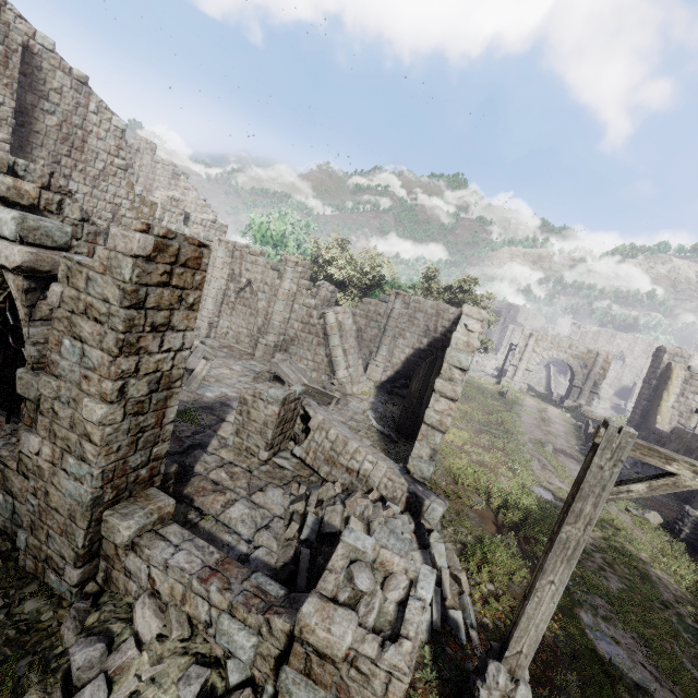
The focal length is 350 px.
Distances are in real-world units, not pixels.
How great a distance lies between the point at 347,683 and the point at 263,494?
17.0 ft

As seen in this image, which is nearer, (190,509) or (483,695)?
(483,695)

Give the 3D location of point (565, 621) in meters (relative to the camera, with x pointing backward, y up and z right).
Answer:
(-7.37, -5.74, 4.57)

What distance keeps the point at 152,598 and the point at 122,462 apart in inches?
77.6

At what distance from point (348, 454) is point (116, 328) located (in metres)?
6.75

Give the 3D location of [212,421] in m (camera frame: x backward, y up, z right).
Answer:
(-11.41, -2.37, -4.48)

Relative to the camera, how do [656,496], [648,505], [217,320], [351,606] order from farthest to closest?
[217,320] > [656,496] > [648,505] > [351,606]

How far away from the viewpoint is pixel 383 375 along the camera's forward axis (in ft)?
76.7

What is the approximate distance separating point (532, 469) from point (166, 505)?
14.5 m

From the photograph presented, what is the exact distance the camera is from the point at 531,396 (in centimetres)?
3266

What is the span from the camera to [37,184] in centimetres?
779

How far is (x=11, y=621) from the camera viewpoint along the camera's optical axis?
15.9ft

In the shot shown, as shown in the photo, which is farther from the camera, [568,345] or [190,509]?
[568,345]

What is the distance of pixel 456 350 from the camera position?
1027 cm

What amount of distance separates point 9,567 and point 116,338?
4.45 meters

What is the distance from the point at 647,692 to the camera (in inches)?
242

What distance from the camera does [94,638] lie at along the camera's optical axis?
4414mm

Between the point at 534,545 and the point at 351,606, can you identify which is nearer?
the point at 351,606

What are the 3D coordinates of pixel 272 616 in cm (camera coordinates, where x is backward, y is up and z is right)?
(-451, -346, -99)

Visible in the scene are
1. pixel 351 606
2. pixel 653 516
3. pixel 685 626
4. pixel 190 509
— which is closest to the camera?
pixel 351 606

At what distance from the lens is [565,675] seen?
620 cm

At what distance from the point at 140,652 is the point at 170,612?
503 mm

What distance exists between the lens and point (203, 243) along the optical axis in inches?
209
